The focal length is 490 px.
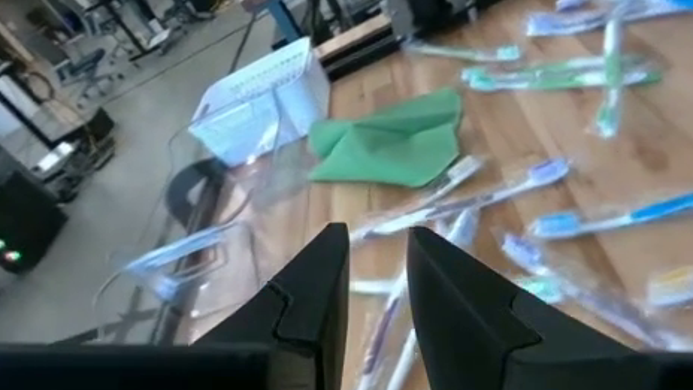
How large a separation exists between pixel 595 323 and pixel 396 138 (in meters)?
0.300

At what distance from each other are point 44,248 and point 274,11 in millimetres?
2671

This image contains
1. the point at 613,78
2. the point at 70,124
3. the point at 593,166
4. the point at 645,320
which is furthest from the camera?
the point at 70,124

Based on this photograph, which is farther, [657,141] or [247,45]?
[247,45]

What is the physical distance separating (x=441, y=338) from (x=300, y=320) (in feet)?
0.094

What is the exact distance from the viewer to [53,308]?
2720 millimetres

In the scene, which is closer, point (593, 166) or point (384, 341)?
point (384, 341)

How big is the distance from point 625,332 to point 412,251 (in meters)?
0.271

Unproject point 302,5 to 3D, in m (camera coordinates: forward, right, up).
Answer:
(2.082, -0.195, 0.834)

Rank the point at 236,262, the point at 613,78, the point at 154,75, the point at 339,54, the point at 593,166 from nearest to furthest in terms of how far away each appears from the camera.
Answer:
the point at 593,166 < the point at 613,78 < the point at 236,262 < the point at 339,54 < the point at 154,75

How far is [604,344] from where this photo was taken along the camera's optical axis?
61mm

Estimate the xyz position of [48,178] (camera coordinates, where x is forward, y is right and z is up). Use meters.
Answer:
(3.972, -2.506, 0.138)

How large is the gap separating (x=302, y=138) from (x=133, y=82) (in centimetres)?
561.9

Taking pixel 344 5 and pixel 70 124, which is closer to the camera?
pixel 344 5

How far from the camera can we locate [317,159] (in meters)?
0.644

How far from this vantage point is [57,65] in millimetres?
5348

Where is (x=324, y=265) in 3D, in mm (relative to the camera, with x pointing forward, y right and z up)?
(85, -4, -12)

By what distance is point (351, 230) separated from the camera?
507 mm

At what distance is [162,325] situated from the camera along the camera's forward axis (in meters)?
0.527

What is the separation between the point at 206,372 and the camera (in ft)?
0.115

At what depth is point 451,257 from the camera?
89mm

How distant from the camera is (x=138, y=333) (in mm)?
2075

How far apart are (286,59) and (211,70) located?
13.615 feet
